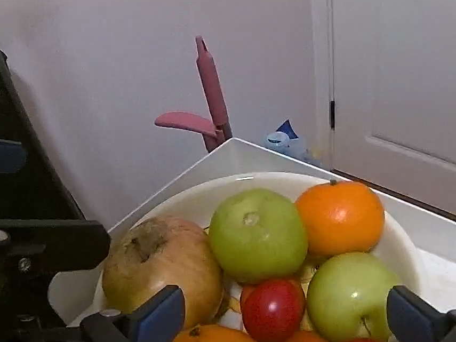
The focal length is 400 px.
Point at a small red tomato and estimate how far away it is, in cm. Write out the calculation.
Position in the image: (272, 309)
Edge pixels: (242, 316), (304, 307)
Apparent span = √((304 - 242)² + (316 - 307)²) = 63 px
Real span ≈ 3.2 cm
Distance from the camera = focal length · real span / apparent span = 400 · 3.2 / 63 = 20.3 cm
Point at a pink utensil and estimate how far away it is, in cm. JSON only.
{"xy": [213, 130], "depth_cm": 50.8}
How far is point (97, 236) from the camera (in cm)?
13.3
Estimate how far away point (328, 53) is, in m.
1.224
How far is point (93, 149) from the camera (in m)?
0.722
